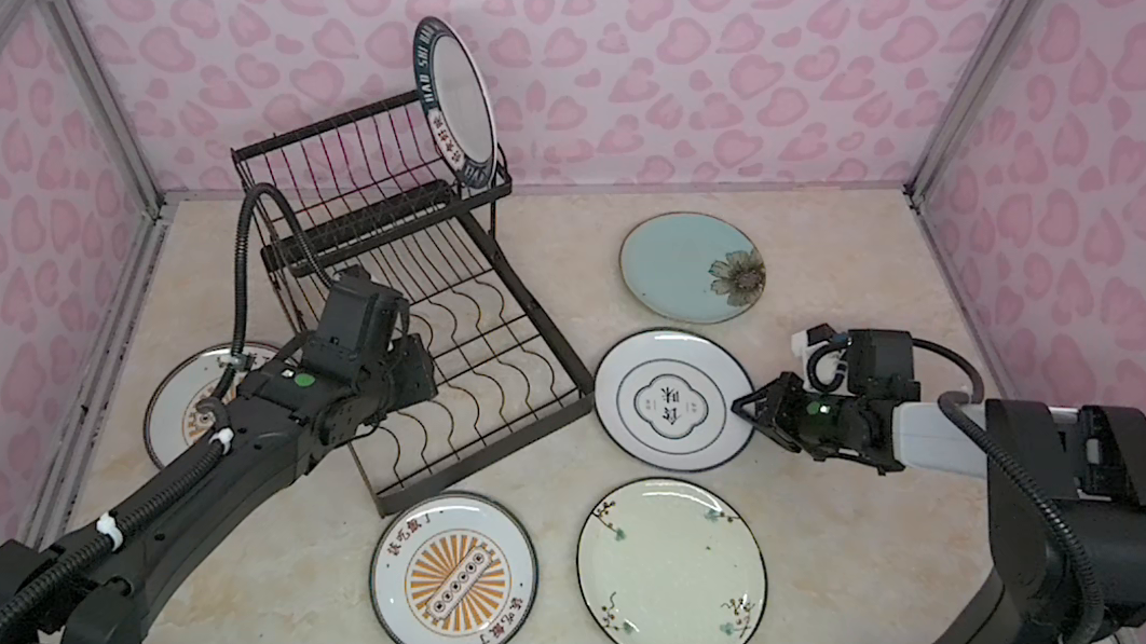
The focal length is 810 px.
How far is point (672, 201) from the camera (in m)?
1.227
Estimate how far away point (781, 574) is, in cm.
87.1
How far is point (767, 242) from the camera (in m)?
1.170
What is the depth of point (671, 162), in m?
1.238
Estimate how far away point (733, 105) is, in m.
1.158
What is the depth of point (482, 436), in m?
0.945
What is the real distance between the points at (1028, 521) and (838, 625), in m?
0.403
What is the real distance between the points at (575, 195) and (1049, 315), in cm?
63.3
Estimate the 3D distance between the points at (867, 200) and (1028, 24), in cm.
31.4
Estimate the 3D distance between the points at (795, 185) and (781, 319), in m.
0.273
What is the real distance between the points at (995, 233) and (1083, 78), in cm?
24.2
